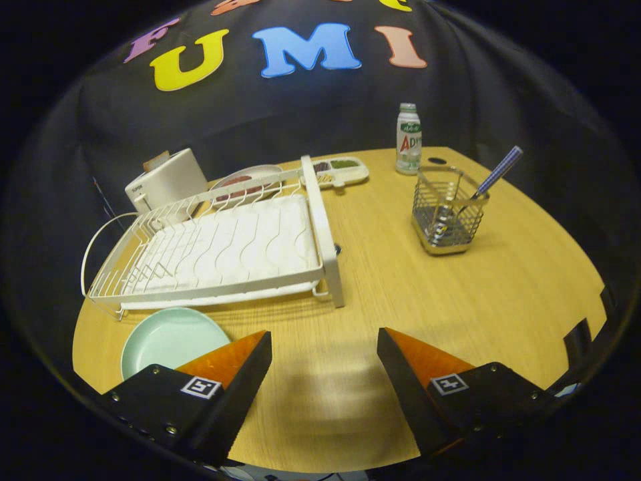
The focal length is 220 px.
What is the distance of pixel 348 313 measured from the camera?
0.219 m

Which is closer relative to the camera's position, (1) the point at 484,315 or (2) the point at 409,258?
(1) the point at 484,315

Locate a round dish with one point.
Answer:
(247, 178)

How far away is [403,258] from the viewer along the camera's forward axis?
271 mm

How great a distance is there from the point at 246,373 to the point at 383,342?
0.298ft

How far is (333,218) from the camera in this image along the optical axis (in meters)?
0.367

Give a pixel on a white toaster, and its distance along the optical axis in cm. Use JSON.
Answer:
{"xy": [165, 178], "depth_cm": 36.0}

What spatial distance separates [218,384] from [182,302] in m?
0.211

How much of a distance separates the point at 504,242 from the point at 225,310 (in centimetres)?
42.3

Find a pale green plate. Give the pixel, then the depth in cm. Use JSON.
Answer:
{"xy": [170, 339], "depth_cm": 20.3}

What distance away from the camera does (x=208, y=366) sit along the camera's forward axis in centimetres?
8.2

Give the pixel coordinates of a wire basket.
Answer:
(447, 210)

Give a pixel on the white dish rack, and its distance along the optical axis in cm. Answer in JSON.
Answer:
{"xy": [226, 249], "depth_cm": 32.8}

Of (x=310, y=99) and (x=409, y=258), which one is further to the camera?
(x=310, y=99)

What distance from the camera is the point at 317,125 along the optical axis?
66.0 cm

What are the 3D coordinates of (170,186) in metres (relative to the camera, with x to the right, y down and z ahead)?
(-0.322, -0.136, 0.378)

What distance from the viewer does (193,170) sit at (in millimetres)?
481

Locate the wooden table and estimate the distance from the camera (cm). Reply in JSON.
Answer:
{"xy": [461, 314], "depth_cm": 18.7}

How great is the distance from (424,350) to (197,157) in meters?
0.841

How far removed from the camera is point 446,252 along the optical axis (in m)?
0.261

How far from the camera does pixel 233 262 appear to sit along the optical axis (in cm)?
30.2

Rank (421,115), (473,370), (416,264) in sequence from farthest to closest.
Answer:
1. (421,115)
2. (416,264)
3. (473,370)

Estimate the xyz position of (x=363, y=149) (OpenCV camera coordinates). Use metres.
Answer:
(0.158, -0.389, 0.744)
